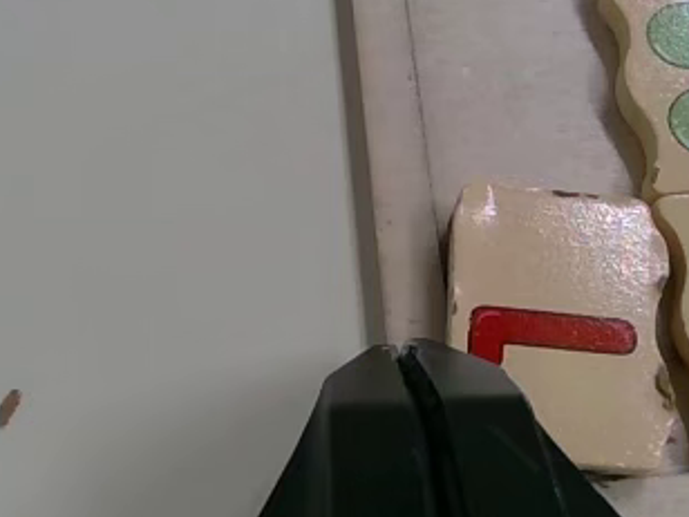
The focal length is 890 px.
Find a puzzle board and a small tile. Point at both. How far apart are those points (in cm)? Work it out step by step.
Puzzle board: at (486, 52), depth ≈ 13.0 cm
Small tile: at (555, 271), depth ≈ 11.5 cm
Gap across the image ≈ 3.3 cm
Depth gap = 13.0 − 11.5 = 1.5 cm
Distance = √(gap across the image² + depth gap²) = √(3.3² + 1.5²) = 3.6 cm
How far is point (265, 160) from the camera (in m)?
0.129
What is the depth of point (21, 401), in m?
0.118
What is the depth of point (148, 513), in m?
0.112
